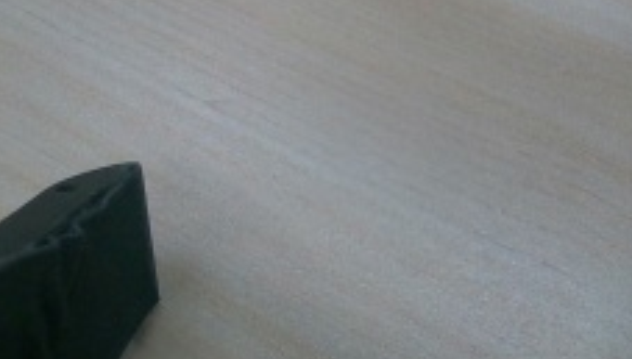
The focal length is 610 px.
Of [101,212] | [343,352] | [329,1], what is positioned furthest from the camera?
[329,1]

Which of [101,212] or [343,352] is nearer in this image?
[101,212]

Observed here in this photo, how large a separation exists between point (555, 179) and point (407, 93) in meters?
0.033

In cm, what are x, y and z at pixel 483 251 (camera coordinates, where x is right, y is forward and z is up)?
(3.0, 10.5, -1.3)

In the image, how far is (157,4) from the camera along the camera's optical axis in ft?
0.434

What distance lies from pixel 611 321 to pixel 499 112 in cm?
4.3

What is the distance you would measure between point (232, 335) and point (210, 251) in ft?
0.050

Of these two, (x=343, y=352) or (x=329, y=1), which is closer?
(x=343, y=352)

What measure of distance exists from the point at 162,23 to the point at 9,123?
3.5cm

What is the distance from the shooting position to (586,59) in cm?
11.6

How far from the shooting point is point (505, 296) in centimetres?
10.2

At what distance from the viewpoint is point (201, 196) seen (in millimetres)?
115

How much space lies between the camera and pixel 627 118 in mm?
111

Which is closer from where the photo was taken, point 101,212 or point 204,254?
point 101,212

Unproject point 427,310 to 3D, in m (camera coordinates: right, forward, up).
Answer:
(0.019, 0.103, -0.022)

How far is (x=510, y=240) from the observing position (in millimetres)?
105

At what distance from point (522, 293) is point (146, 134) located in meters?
0.076

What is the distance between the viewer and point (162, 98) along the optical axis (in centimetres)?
12.4

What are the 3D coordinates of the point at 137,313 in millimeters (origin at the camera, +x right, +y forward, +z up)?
(-26, 94, -19)

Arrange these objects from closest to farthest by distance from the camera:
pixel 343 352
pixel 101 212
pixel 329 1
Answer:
1. pixel 101 212
2. pixel 343 352
3. pixel 329 1

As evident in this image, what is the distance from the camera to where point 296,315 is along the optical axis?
0.106m

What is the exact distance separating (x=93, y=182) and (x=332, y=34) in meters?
0.062

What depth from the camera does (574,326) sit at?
99 millimetres
